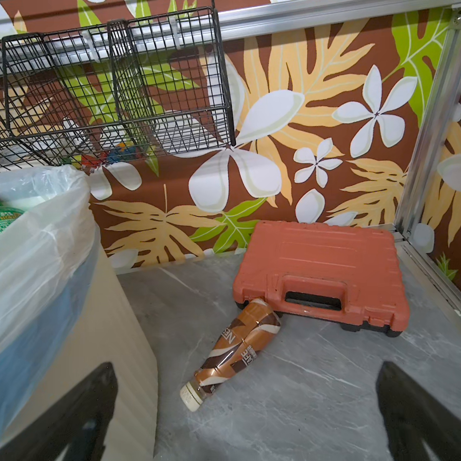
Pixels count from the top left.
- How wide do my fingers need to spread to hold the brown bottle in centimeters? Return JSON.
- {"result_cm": 5}
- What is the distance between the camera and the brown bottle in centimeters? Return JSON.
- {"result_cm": 37}
